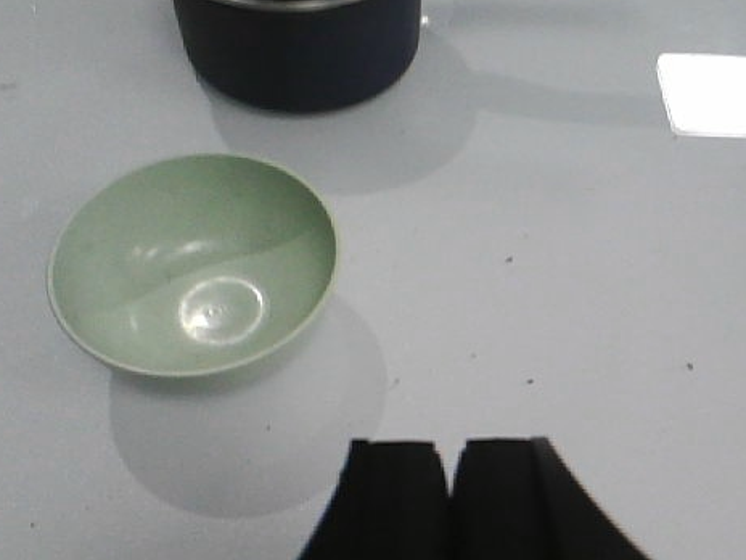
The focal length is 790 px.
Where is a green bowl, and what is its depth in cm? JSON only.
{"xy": [195, 263], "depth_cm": 45.3}
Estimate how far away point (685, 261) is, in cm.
47.3
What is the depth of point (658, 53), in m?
0.584
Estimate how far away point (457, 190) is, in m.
0.494
